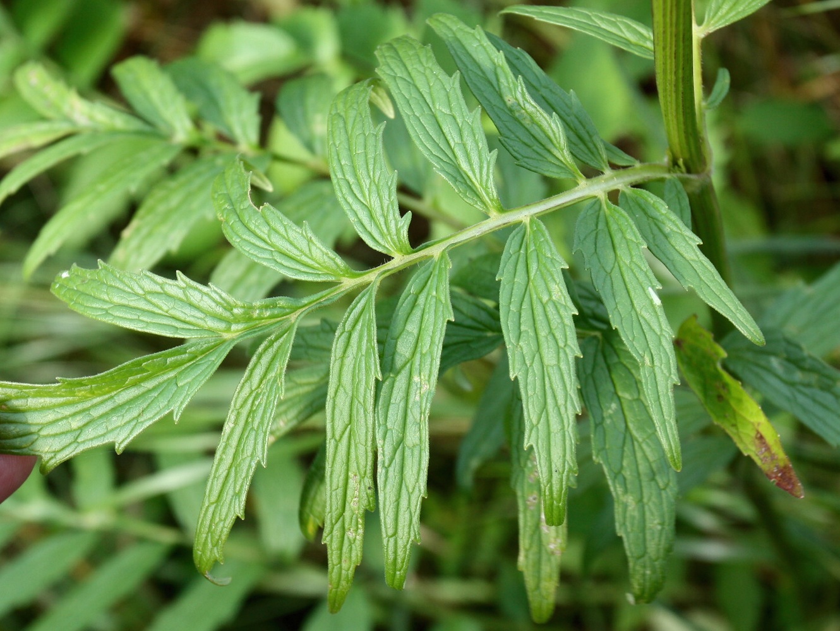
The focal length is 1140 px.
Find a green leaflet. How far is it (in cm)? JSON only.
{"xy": [409, 411], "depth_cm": 21.8}
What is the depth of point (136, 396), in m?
0.222
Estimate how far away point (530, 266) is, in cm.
22.1
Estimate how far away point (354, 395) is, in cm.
21.9
